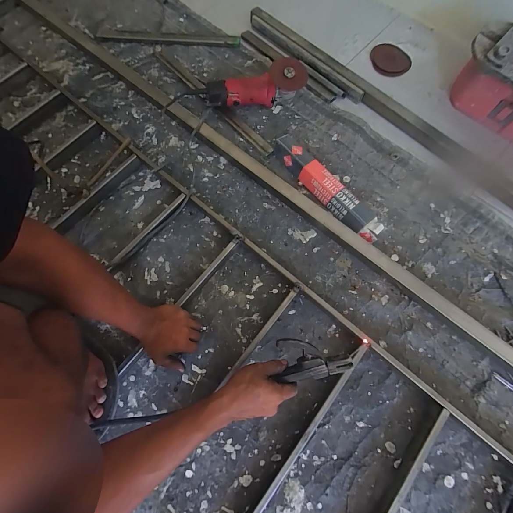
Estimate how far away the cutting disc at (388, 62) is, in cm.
76.9
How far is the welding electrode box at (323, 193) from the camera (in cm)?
61.4
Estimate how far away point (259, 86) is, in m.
0.647
